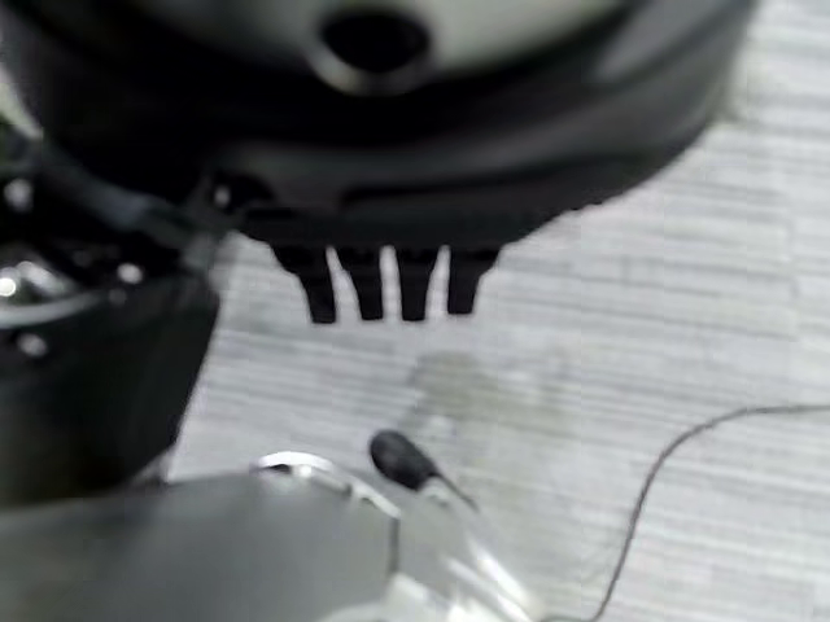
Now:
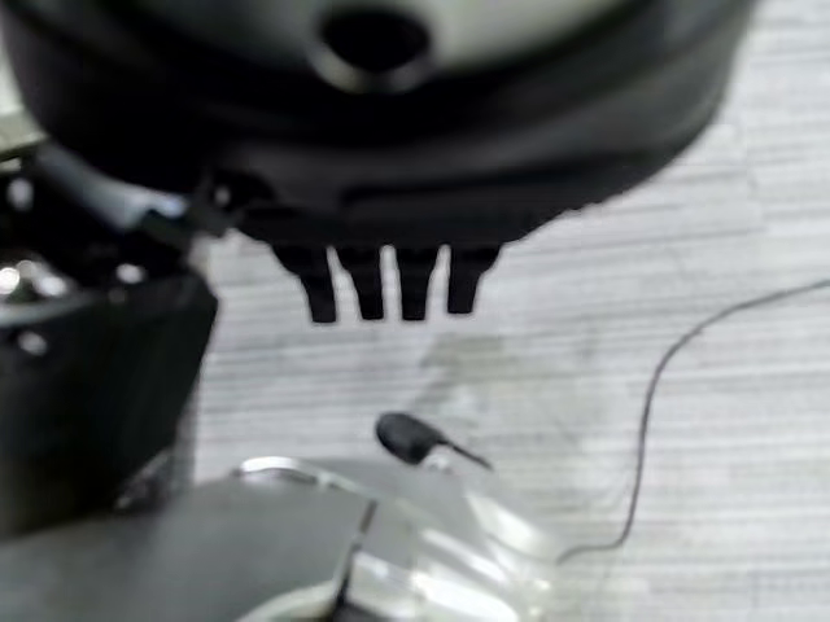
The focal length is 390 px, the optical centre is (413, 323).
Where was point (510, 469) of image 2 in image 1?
[496, 519]
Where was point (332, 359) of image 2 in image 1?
[340, 363]
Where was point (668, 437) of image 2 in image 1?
[659, 524]
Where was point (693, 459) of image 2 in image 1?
[679, 552]
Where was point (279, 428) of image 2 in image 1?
[271, 420]
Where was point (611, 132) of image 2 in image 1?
on the gripper
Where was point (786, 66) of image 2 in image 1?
out of view
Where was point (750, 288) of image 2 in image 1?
[771, 394]
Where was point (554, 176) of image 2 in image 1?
on the gripper
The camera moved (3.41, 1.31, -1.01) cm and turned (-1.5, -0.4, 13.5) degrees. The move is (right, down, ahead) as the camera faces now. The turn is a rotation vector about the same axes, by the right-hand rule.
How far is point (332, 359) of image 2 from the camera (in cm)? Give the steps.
Match in image 1: (340, 363)
Lens distortion: small
With the camera's turn undone = (340, 363) rotated by (1.5, 0.4, -13.5) degrees = (353, 368)
Disparity in x = 353 − 332 = 21 px
Pixels from centre = 353 − 413 = -60 px
Depth = (focal length × move right − pixels from centre × move ahead) / disparity = (390 × 3.41 − (-60) × (-1.01)) / 21 = (1329.9 − 60.6) / 21 = 1269.3 / 21 = 60.4 cm
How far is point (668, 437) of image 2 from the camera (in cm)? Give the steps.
Match in image 1: (659, 524)
Lens distortion: small
With the camera's turn undone = (659, 524) rotated by (1.5, 0.4, -13.5) degrees = (699, 450)
Disparity in x = 699 − 668 = 31 px
Pixels from centre = 699 − 413 = 286 px
Depth = (focal length × move right − pixels from centre × move ahead) / disparity = (390 × 3.41 − 286 × (-1.01)) / 31 = (1329.9 − (-288.86)) / 31 = 1618.76 / 31 = 52.2 cm
